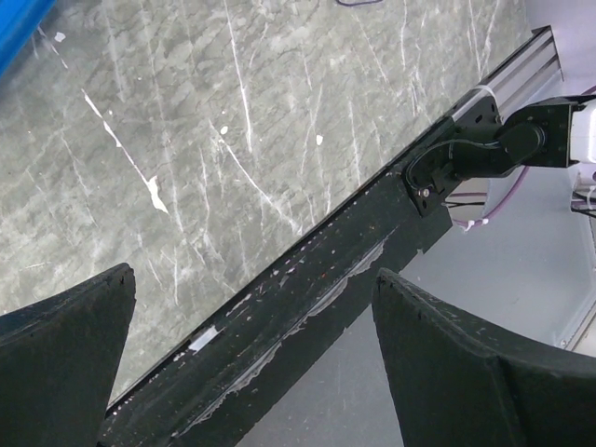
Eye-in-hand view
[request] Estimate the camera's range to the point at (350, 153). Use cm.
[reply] 44.6 centimetres
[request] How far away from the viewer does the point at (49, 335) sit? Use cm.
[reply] 8.6 centimetres
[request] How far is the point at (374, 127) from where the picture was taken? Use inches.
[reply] 18.2 inches
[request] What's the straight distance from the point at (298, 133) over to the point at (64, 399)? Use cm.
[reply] 34.3 centimetres
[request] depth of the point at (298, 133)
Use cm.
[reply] 40.4 centimetres
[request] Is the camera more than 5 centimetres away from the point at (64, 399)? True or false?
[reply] true
